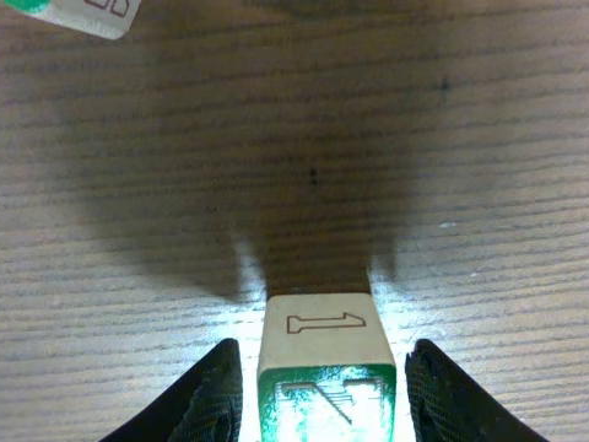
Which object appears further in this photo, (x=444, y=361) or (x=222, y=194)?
(x=222, y=194)

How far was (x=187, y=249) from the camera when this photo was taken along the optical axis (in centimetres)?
10.7

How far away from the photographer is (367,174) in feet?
0.329

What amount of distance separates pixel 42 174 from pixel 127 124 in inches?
0.98

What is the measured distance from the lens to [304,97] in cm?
9.5

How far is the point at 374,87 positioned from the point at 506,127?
3.5 centimetres

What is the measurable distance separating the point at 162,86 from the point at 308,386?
0.242ft

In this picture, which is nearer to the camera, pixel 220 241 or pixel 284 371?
pixel 284 371

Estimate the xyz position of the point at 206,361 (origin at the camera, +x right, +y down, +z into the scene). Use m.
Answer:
(-0.017, 0.028, 0.080)

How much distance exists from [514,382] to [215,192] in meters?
0.109

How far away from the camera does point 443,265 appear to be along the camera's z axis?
0.108 metres

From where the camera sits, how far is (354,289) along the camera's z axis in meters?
0.110

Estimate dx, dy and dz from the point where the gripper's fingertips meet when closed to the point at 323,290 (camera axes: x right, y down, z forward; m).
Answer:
(0.002, -0.015, 0.015)

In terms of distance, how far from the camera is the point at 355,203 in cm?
10.3

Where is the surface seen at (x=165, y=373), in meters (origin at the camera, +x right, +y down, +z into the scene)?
(-0.038, 0.045, 0.118)

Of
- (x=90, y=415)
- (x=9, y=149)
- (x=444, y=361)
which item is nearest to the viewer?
(x=444, y=361)

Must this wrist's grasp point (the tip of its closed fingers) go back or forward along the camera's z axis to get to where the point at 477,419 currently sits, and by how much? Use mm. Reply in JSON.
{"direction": "back", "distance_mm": 37}

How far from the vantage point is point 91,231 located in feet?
0.344

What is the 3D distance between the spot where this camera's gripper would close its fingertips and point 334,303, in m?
0.016

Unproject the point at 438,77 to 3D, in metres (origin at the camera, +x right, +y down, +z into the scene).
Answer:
(0.035, -0.034, 0.093)

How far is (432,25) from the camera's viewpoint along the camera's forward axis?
3.53 inches

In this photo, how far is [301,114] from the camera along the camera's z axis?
96 mm

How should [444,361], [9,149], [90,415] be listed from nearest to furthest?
[444,361] < [9,149] < [90,415]

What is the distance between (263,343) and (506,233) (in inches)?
2.80

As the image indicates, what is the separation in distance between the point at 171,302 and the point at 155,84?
0.057m

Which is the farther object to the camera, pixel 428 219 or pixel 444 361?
pixel 428 219

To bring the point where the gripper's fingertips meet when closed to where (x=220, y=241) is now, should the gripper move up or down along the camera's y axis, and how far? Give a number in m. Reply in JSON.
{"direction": "up", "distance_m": 0.029}
